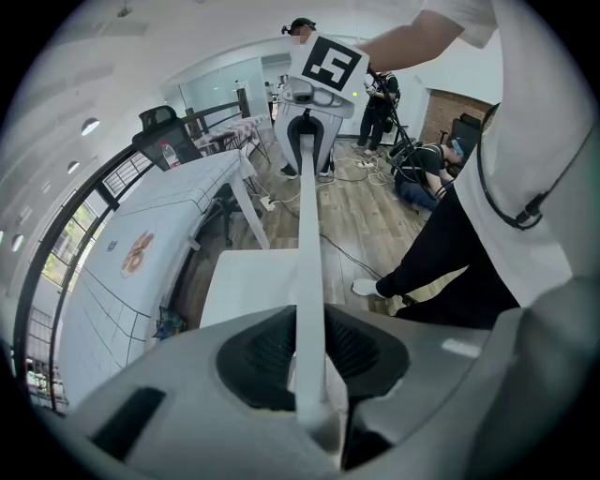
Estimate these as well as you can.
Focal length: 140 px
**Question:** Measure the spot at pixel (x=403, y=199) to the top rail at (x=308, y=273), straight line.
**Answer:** About 175.6 cm, straight-line.

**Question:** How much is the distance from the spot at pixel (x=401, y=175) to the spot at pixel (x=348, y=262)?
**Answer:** Best guess: 117.6 cm.

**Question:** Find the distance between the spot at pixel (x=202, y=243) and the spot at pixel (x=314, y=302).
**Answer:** The distance is about 149.9 cm.

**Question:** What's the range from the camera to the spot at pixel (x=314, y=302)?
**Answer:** Depth: 10.1 cm.

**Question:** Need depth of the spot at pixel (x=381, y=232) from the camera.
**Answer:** Maybe 115.0 cm.

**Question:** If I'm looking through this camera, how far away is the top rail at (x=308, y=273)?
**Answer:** Its depth is about 11.2 cm.

